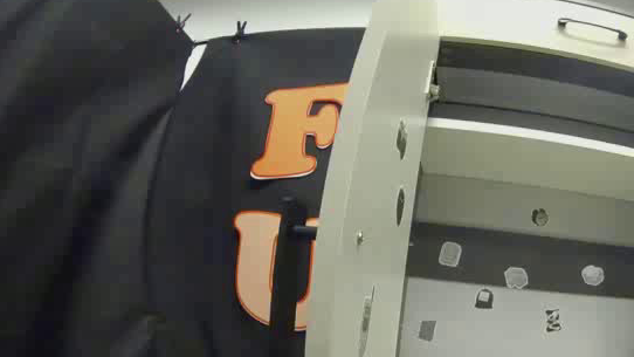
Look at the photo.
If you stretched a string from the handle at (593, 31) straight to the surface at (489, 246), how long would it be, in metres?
around 0.563 m

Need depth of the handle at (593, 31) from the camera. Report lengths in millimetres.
around 529 mm

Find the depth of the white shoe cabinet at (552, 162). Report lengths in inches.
around 22.3 in

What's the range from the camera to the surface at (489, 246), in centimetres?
around 71.0 cm

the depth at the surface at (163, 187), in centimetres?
around 111.9 cm

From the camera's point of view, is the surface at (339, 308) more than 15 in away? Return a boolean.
false

